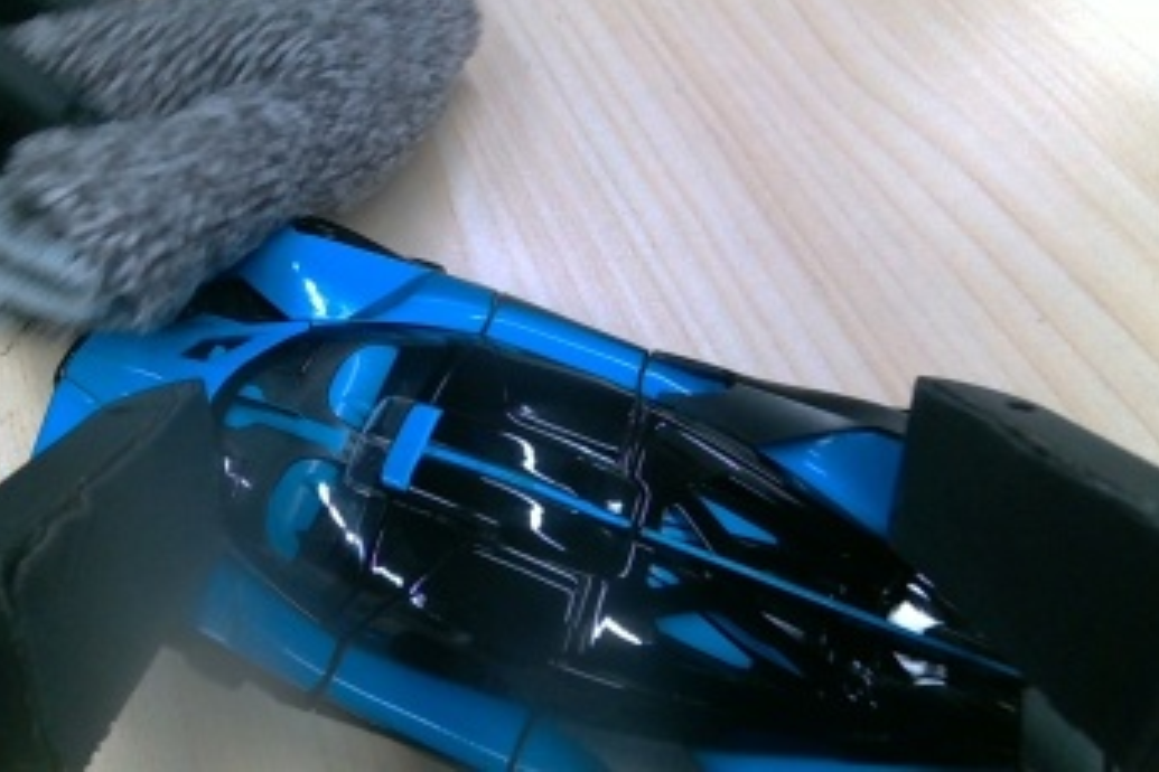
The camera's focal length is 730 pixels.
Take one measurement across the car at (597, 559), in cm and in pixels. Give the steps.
True size ≈ 13.6 cm
Edges: (58, 383), (1019, 698)
Size in pixels = √((1019 − 58)² + (698 − 383)²) = 1011 px
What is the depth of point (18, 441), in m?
0.128
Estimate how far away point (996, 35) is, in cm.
17.3
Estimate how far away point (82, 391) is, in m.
0.111
